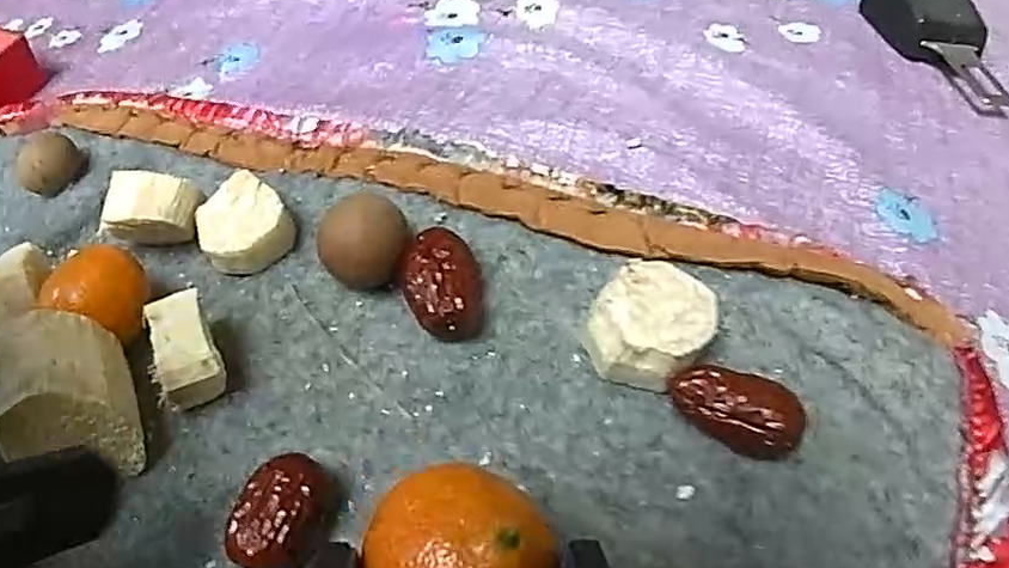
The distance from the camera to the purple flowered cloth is 0.236 m.
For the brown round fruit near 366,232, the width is 0.022 m.
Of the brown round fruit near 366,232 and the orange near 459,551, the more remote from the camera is the brown round fruit.
